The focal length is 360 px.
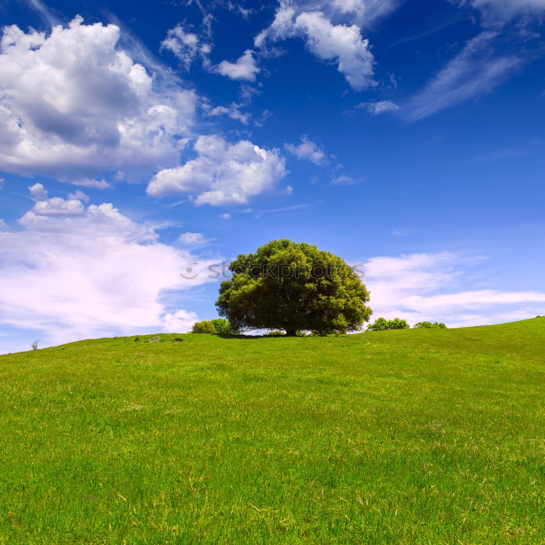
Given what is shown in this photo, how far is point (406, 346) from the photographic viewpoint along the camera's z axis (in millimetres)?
39969

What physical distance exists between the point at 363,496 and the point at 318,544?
1871 mm

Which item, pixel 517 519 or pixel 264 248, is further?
pixel 264 248

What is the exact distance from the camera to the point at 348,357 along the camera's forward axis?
32.6m

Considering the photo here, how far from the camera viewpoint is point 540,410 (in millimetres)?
17547

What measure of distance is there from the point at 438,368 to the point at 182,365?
20.3 metres

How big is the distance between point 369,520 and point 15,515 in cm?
630

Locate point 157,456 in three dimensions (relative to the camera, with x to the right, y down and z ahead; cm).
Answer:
(-283, 453, 890)

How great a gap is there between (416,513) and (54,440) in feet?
30.1

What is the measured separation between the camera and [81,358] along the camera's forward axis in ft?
93.1

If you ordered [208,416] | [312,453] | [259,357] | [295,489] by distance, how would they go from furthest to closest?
1. [259,357]
2. [208,416]
3. [312,453]
4. [295,489]

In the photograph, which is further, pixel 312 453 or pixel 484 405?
pixel 484 405

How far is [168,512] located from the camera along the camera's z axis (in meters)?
6.48

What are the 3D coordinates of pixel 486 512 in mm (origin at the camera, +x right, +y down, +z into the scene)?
(4094, 4584, 6941)

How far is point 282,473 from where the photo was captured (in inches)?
320

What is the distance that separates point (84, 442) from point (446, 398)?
17.0 metres

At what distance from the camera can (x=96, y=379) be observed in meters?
18.6

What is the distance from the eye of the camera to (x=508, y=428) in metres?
13.4

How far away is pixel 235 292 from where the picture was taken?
62500 millimetres

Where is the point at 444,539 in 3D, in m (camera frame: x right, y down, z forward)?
(2.87, 4.43, 6.03)

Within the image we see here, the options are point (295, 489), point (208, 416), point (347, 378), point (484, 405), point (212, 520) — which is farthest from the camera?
point (347, 378)

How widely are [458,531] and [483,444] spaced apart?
5837mm

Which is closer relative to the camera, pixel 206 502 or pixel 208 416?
pixel 206 502
